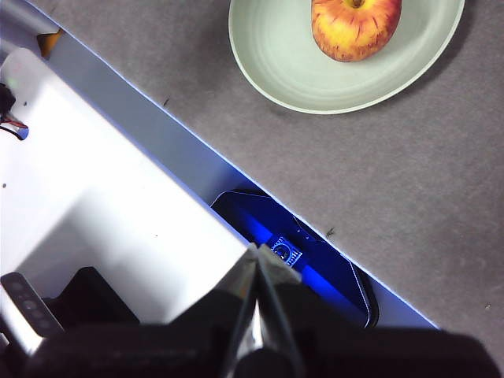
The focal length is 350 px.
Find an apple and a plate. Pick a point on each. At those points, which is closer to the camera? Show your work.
Apple: pixel (350, 29), depth ≈ 26.1 cm
Plate: pixel (279, 57), depth ≈ 34.1 cm
Comparison: 26.1 < 34.1
Closer: apple
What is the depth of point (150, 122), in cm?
128.8
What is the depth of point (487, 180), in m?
0.276
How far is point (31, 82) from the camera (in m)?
0.462
